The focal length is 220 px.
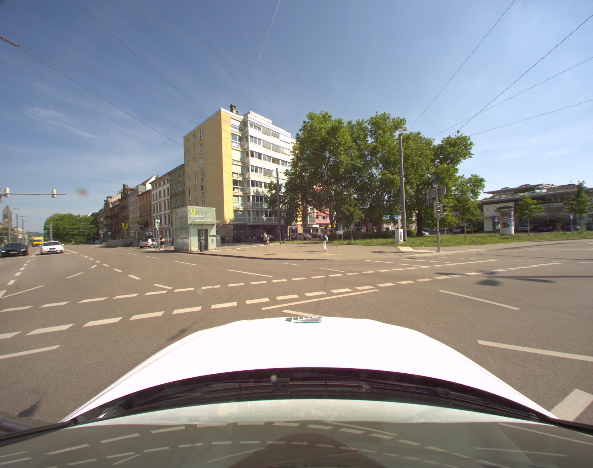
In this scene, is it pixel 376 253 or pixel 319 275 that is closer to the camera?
pixel 319 275

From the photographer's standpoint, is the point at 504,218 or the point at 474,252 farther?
the point at 504,218

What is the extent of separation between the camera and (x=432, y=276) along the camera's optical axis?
6987mm

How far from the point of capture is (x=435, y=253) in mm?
13960

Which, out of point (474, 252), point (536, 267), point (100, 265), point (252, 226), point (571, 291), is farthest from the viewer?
point (252, 226)

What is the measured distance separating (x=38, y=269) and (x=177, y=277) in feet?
34.5

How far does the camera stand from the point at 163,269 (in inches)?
407

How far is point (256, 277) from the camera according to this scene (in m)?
7.48

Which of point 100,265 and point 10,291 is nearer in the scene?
point 10,291

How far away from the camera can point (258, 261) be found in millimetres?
12170

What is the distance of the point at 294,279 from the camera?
718 cm

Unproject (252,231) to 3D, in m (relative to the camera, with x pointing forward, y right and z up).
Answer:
(41.92, -9.10, 0.22)

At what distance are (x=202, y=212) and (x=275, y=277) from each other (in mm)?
17040

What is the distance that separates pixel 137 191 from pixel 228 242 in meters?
55.1

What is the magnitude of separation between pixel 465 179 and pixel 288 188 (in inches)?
1145

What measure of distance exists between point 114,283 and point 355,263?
928cm

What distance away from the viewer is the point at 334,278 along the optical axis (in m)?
7.04

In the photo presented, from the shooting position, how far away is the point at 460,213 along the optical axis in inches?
907

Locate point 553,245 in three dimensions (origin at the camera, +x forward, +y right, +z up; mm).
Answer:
(16069, 18323, -937)

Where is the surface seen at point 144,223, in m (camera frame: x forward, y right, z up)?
(64.94, -45.67, 2.65)

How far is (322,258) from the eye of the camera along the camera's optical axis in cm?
1280

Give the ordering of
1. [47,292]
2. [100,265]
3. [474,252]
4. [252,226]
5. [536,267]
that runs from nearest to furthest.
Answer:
[47,292] → [536,267] → [100,265] → [474,252] → [252,226]

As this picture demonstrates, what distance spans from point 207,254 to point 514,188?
227ft
